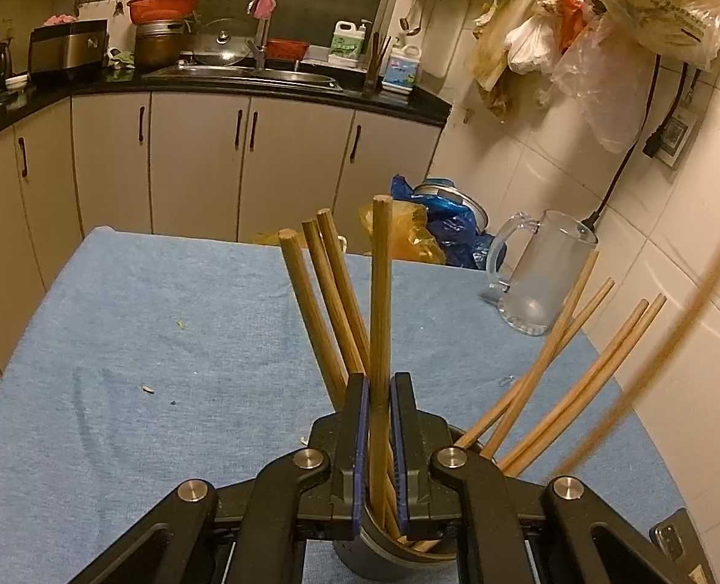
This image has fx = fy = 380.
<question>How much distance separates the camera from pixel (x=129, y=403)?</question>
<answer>Looks like 252 mm.</answer>
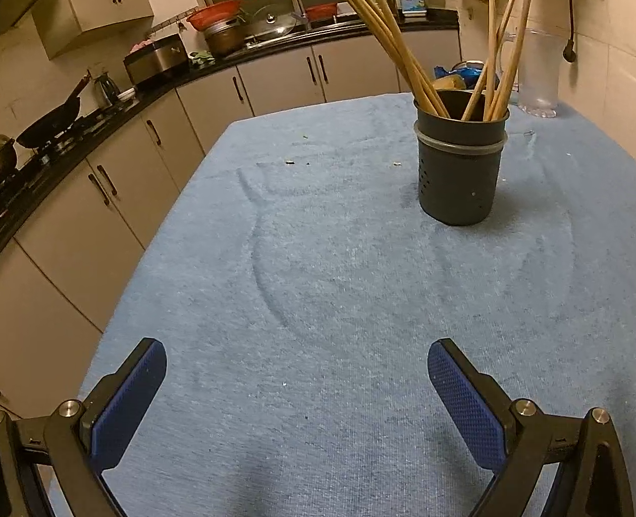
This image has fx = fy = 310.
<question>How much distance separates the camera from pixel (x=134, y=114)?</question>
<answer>Looks like 983 mm.</answer>
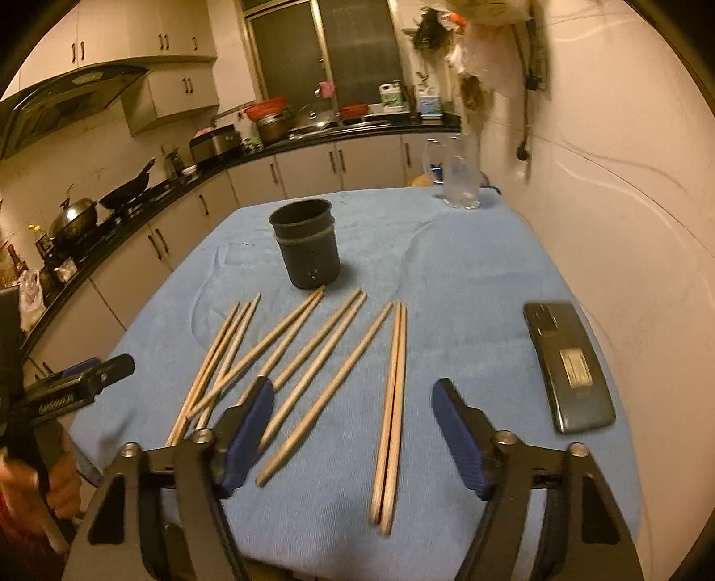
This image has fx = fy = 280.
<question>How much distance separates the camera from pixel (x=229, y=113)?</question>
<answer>Looks like 1580 mm.</answer>
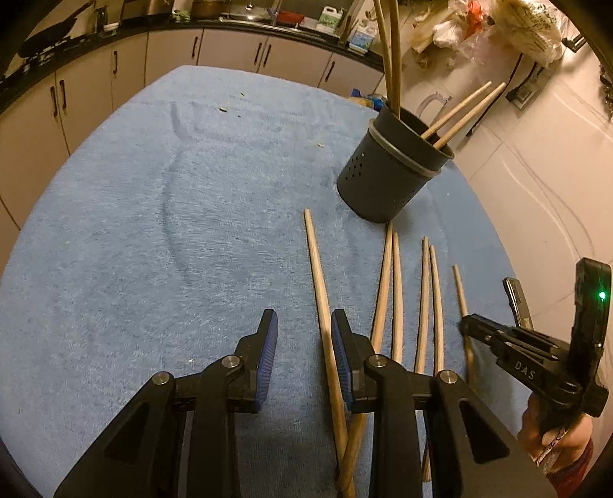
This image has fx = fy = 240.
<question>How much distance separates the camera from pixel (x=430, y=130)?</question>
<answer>Looks like 184 mm.</answer>
